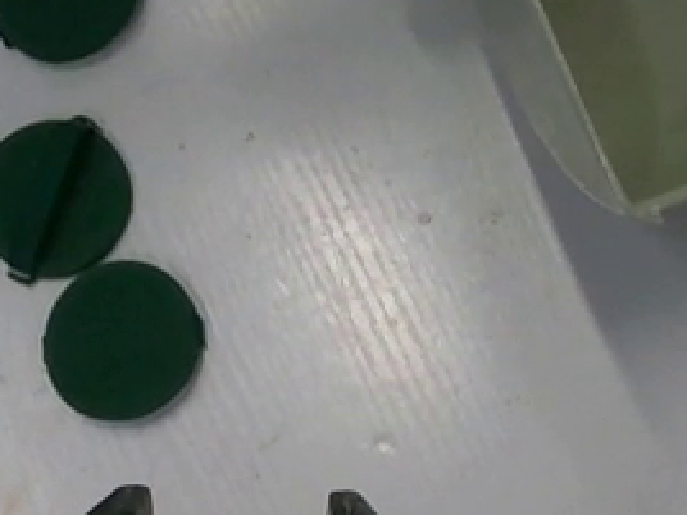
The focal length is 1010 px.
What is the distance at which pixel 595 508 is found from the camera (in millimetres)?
297

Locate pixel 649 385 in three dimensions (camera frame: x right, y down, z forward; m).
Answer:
(0.091, 0.039, 0.303)

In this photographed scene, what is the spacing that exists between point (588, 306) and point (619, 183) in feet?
0.298

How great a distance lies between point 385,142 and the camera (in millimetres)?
329

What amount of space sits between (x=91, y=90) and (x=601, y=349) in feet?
0.612

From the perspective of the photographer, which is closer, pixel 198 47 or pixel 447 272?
pixel 447 272

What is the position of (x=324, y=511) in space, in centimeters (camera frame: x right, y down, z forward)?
(-0.6, 7.8, 30.4)

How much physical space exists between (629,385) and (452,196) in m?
0.079

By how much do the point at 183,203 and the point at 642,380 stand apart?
0.505ft

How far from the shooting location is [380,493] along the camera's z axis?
0.998 ft

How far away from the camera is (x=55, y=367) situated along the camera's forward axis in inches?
12.54

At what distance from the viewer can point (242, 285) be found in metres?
0.323

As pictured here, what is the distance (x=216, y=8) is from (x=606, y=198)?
16.6 cm

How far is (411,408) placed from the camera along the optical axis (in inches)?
12.16

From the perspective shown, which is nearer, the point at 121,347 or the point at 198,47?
the point at 121,347

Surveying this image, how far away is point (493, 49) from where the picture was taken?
332 mm

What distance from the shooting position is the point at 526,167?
32.2 centimetres

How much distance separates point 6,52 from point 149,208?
0.078 m

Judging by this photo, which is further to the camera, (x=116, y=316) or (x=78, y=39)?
(x=78, y=39)

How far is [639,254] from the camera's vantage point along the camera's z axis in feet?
1.025

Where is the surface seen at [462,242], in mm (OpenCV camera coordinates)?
(36, -4, 319)
